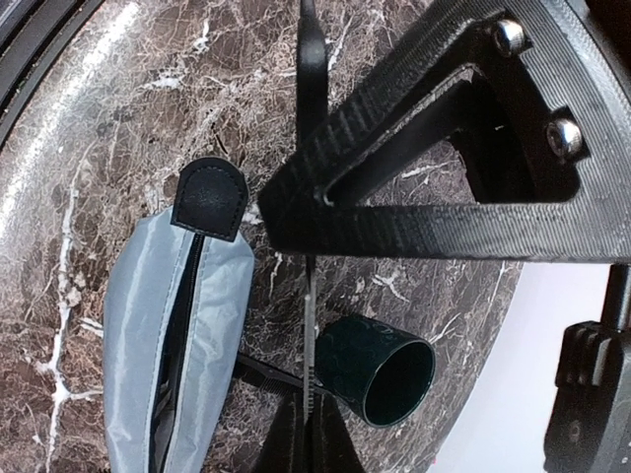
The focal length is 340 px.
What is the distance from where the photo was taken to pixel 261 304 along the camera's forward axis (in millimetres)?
280

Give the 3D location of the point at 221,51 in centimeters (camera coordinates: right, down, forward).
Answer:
(-6.6, -14.5, 23.2)

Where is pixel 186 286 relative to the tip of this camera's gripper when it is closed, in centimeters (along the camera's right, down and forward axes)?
(-5.7, -2.9, 6.0)

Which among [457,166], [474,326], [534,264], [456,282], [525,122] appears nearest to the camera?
[525,122]

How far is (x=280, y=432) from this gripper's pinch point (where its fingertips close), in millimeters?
24

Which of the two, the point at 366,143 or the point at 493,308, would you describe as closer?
the point at 366,143

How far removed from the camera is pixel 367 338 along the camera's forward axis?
276mm

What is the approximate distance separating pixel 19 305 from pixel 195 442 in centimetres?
15.9

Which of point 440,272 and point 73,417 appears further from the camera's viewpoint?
point 440,272

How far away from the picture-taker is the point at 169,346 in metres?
0.158

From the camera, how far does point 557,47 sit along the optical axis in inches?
1.68

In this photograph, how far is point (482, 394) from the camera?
20.69 inches

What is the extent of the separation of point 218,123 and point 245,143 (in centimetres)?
2.7

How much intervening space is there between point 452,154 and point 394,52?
37.3cm

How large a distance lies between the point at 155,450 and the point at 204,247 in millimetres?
127

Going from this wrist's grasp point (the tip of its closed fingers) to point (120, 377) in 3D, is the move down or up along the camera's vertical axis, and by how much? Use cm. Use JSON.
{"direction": "down", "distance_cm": 2.1}

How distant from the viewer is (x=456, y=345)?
17.78 inches

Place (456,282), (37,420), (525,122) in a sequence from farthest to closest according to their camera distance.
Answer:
(456,282)
(37,420)
(525,122)

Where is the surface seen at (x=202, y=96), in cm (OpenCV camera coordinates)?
(-7.8, -10.6, 23.1)

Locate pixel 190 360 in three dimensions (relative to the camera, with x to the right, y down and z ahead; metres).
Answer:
(-0.060, 0.064, 0.162)

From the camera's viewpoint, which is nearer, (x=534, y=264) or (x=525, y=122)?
(x=525, y=122)

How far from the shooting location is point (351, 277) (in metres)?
0.326

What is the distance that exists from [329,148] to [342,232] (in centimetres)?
1.8

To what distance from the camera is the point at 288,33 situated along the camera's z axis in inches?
10.16

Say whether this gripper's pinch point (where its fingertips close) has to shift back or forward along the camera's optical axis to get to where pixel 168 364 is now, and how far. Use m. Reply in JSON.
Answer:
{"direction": "forward", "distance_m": 0.065}

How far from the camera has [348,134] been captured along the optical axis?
0.068 m

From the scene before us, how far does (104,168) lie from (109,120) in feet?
0.111
